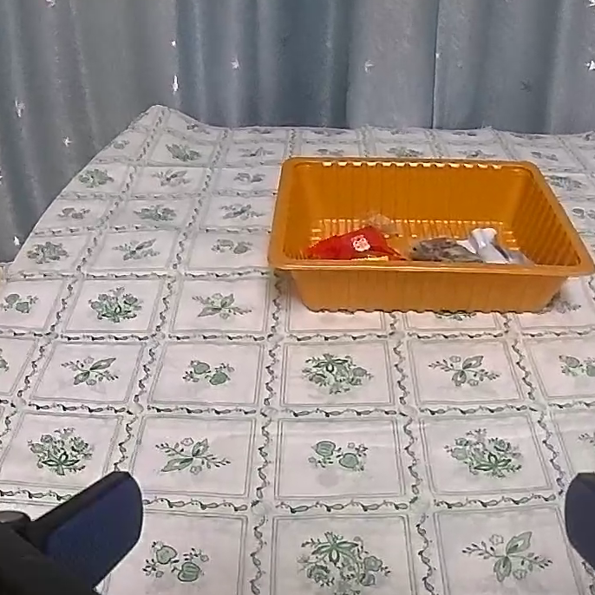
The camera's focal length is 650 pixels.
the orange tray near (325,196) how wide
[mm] 275
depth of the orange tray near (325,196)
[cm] 68.0
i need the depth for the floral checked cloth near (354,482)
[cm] 42.1
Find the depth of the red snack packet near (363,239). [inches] 24.2
